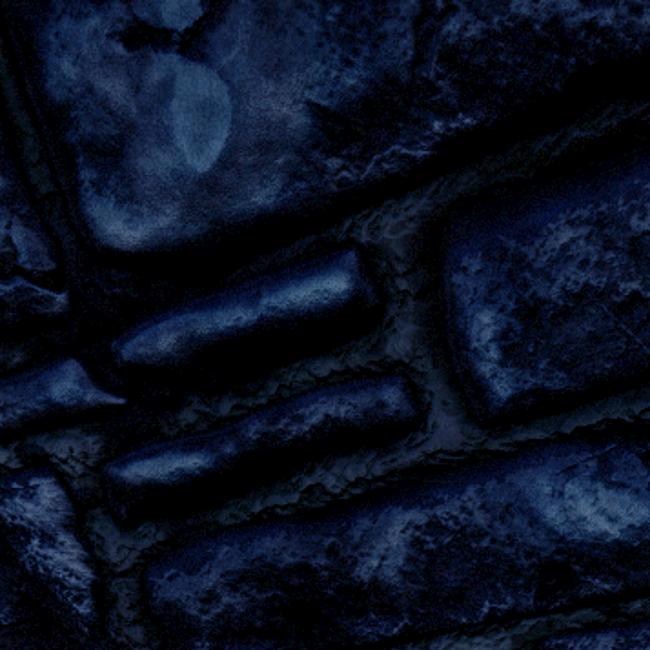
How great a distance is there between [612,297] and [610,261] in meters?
0.06

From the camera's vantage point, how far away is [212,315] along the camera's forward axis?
97cm

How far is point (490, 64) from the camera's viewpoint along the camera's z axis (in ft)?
2.80

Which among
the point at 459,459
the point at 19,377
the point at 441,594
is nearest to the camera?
the point at 19,377

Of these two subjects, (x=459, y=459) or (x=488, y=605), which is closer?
(x=459, y=459)

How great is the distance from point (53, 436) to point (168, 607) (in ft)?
1.39

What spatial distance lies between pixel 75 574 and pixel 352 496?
22.0 inches

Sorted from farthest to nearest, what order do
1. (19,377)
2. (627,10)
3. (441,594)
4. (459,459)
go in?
(441,594), (459,459), (19,377), (627,10)

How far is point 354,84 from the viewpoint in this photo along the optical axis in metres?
0.85

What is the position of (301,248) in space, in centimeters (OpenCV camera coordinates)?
(-4, -13, 94)

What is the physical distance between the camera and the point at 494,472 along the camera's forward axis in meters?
1.12

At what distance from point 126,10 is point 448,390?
80 cm

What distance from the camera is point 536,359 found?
3.42ft

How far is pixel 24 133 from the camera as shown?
0.83 meters

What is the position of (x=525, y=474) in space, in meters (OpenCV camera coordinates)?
(0.36, 0.26, 1.13)

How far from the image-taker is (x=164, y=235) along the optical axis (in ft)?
2.99

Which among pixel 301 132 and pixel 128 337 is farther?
pixel 128 337

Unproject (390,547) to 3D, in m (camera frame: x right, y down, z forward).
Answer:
(0.12, 0.41, 1.17)

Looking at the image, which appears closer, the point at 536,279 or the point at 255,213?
the point at 255,213

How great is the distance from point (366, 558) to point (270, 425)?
0.34 m

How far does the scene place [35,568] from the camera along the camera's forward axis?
3.77 ft

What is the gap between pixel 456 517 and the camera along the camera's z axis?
116 centimetres

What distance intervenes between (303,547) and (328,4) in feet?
3.12
